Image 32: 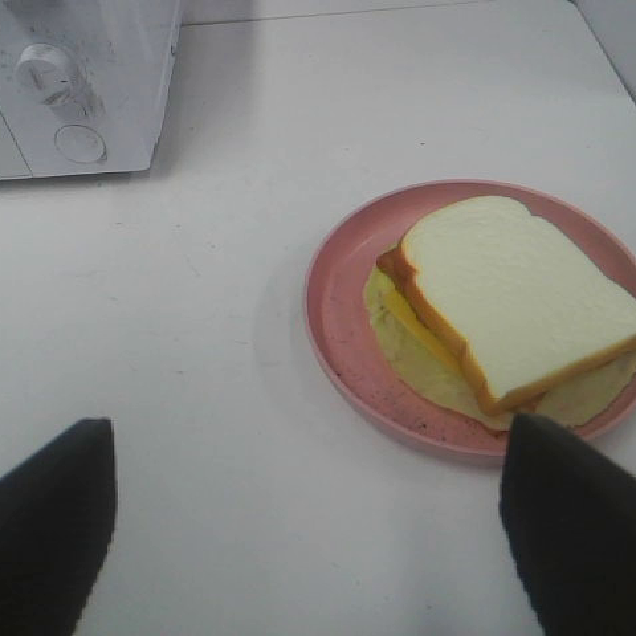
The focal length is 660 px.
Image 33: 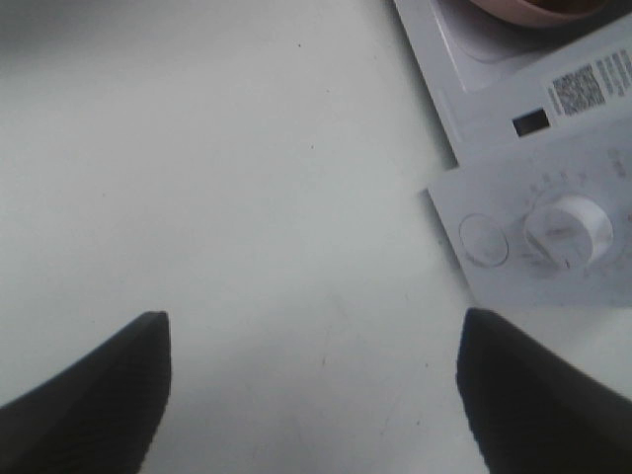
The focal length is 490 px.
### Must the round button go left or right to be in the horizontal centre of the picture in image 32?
right

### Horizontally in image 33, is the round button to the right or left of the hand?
right

